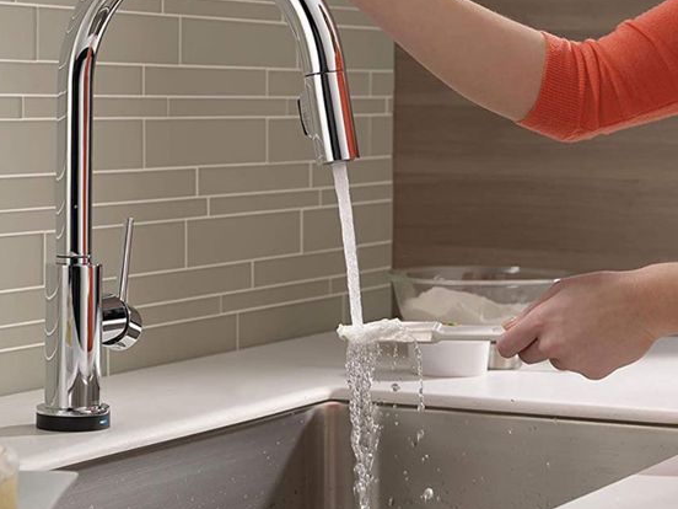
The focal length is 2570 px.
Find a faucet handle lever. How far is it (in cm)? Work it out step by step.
Location: (125, 260)
Edges: (123, 301), (130, 215)
Size in pixels = sqrt((130 - 123)**2 + (301 - 215)**2) = 86 px
True size ~ 7.2 cm
Depth = focal length * true size / size in pixels = 2570 * 7.2 / 86 = 215.2 cm
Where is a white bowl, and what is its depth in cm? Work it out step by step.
Location: (456, 358)
Edges: (423, 360), (489, 355)
Size in pixels = sqrt((489 - 423)**2 + (360 - 355)**2) = 66 px
True size ~ 6.2 cm
Depth = focal length * true size / size in pixels = 2570 * 6.2 / 66 = 241.4 cm
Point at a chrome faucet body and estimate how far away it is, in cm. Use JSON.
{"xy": [74, 148], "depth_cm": 208.3}
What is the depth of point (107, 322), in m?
2.111
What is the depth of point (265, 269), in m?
2.661
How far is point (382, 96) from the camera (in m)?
2.877
